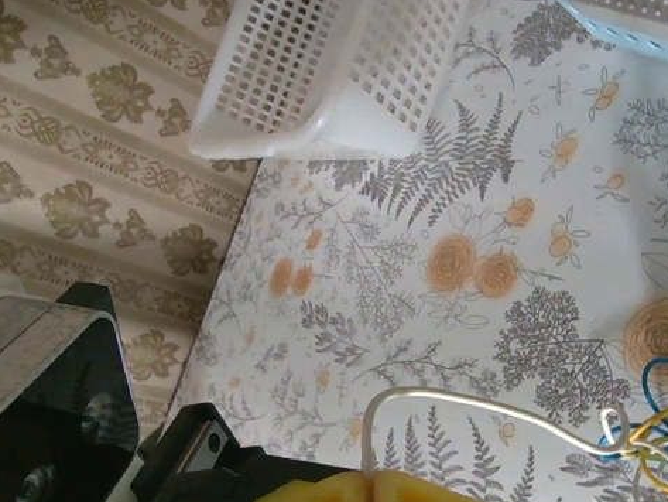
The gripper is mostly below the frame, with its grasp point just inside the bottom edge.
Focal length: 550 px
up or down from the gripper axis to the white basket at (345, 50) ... up
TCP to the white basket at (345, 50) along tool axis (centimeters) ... 29
